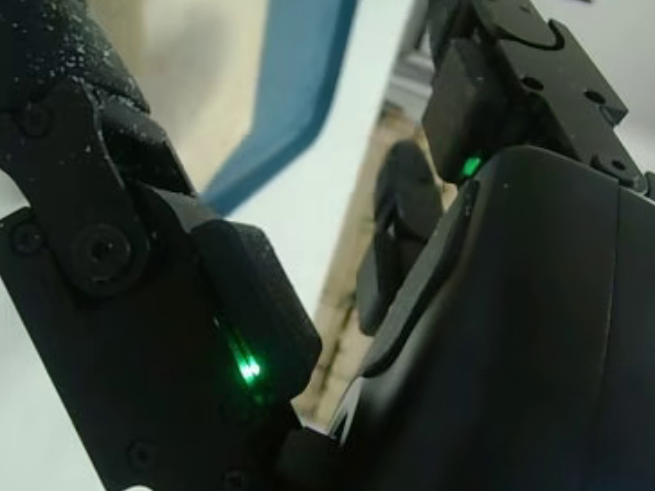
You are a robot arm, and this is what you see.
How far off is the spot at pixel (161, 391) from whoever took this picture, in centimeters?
6.6
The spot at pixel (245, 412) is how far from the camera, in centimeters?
6.7
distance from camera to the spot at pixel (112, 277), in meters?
0.064
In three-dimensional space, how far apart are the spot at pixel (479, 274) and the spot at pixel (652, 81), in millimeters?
3954
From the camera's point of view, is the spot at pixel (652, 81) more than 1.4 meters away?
yes
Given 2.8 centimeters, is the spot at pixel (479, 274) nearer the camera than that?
no
